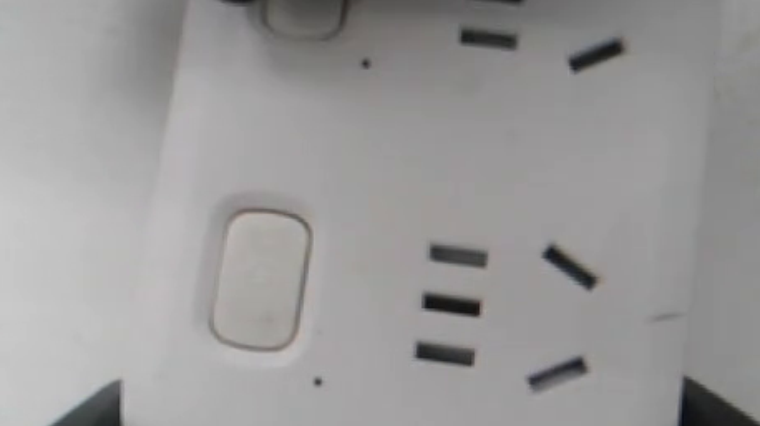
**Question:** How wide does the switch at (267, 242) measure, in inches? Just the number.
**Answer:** 0.4

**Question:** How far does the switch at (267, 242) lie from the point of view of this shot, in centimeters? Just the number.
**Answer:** 10.0

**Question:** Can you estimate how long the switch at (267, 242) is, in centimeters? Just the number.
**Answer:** 1.7

